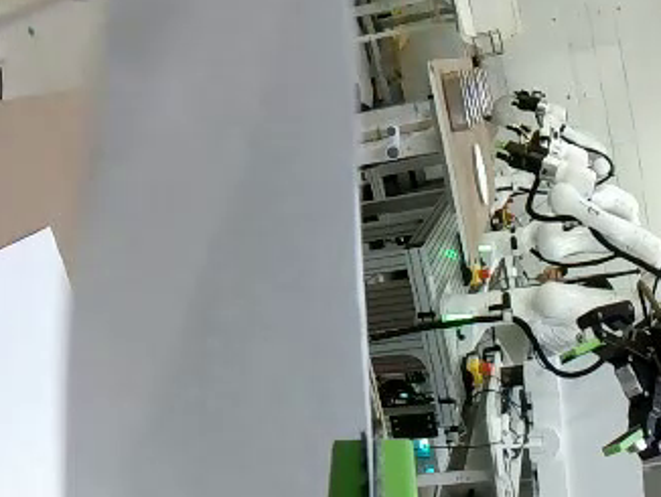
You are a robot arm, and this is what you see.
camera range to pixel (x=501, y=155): 2.38 m
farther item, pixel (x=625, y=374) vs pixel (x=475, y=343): pixel (x=475, y=343)
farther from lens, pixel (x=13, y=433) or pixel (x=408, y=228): pixel (x=408, y=228)
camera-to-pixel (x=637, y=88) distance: 4.46 m
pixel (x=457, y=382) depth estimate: 2.27 m
